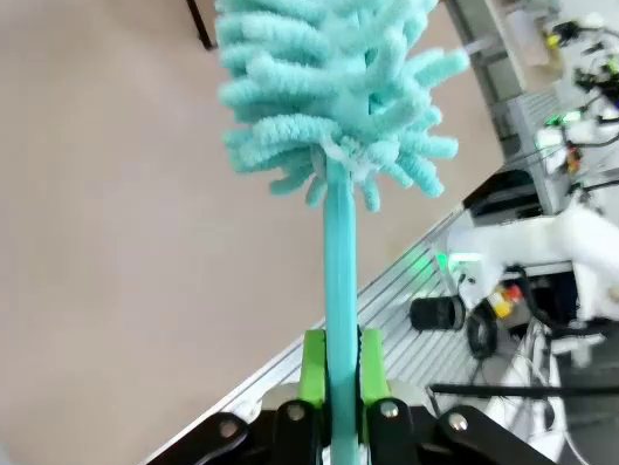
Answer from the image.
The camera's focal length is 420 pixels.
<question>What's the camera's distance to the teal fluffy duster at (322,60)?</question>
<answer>about 0.115 metres</answer>
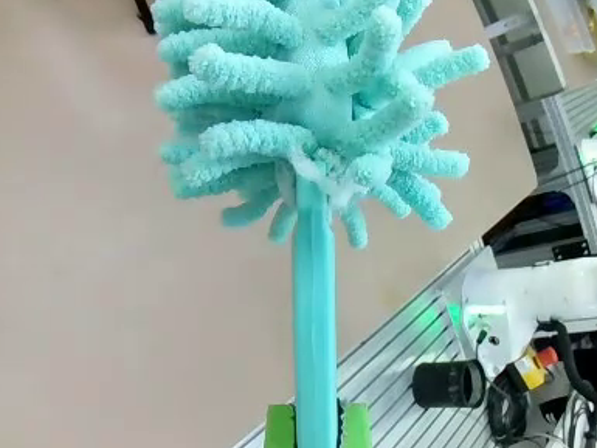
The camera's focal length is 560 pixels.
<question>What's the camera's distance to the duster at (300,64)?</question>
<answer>about 0.119 metres</answer>
